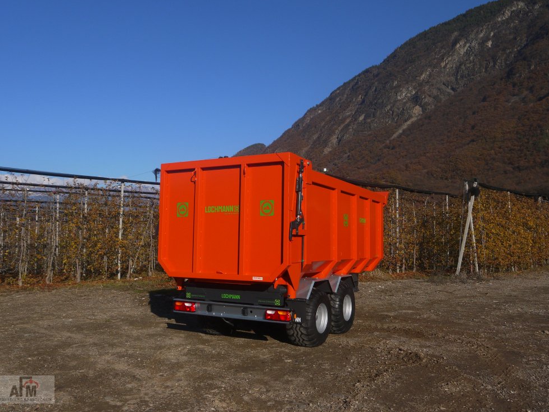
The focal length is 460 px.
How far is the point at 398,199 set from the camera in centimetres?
1704

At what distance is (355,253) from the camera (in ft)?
27.6

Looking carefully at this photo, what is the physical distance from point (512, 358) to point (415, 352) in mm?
1234

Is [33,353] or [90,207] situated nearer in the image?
[33,353]

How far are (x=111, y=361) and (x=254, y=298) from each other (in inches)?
78.1

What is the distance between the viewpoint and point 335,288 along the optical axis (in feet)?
24.5

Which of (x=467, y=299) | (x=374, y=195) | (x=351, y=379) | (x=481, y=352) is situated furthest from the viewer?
(x=467, y=299)

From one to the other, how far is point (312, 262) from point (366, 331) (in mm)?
2097

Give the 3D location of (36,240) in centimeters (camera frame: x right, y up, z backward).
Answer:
(-657, -95, -1269)

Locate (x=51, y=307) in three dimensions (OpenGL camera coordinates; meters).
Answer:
(-4.67, -2.12, -9.64)

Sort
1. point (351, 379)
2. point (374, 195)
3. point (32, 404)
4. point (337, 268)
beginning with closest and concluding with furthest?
1. point (32, 404)
2. point (351, 379)
3. point (337, 268)
4. point (374, 195)

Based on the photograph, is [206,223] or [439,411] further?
[206,223]

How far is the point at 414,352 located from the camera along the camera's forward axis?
6443 mm

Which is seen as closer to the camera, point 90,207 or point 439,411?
point 439,411

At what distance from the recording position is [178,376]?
531 cm

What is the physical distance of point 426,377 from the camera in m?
5.35

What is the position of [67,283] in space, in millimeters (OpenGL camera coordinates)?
(-5871, -2180, -13010)

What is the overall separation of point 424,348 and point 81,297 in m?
8.08

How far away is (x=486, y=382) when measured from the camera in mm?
5222

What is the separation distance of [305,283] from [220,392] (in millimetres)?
2187

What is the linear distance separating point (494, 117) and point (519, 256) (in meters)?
58.1

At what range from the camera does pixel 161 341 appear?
272 inches

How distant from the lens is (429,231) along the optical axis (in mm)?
17620
